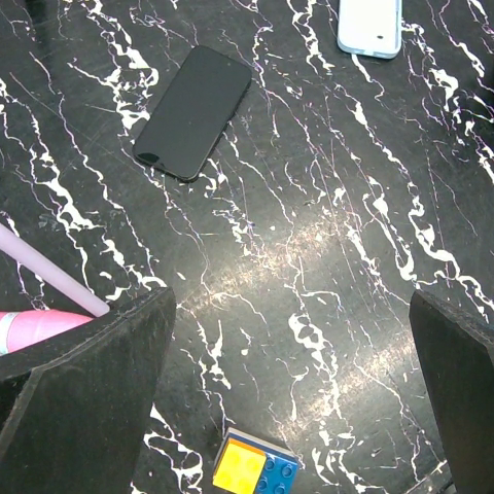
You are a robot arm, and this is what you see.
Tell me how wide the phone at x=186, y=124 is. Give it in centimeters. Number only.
7.3

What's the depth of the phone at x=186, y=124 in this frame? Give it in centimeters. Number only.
41.8

